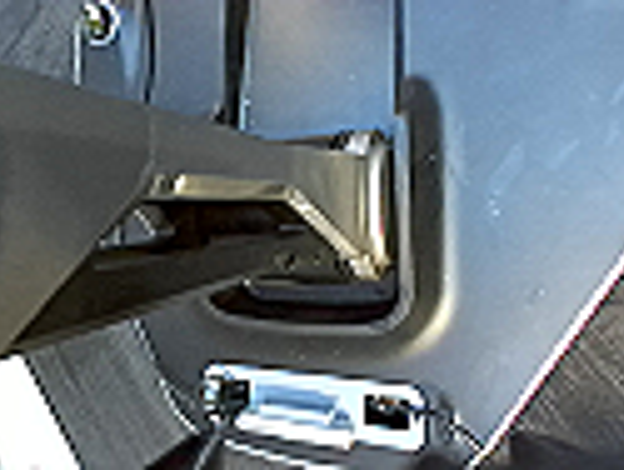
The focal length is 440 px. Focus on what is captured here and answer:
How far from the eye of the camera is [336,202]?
0.30 meters

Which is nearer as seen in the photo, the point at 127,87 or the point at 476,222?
the point at 476,222

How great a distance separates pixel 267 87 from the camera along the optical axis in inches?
18.98

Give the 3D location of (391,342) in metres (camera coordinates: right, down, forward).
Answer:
(0.076, 0.102, 0.418)

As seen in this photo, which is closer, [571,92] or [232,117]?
[571,92]

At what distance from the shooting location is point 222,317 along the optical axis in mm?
472

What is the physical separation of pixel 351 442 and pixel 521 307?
0.712 ft

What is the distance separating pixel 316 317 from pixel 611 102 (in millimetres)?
300

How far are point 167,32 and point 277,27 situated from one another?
130 mm

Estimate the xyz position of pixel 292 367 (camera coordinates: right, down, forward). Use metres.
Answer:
(-0.021, 0.140, 0.460)

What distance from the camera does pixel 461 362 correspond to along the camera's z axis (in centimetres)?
39.2

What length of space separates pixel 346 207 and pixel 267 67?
0.817ft

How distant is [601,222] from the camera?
1.129 ft

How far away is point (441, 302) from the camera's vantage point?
0.39 m

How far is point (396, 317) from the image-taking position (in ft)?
1.25

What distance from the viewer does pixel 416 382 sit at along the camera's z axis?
0.41 metres

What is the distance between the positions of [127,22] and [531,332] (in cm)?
55.5

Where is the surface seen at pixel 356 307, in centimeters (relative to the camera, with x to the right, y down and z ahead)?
(4.4, 7.1, 43.1)

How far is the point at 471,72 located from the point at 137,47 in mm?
387

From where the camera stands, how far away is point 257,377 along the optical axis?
1.570 feet

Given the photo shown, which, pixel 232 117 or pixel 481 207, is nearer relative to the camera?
pixel 481 207
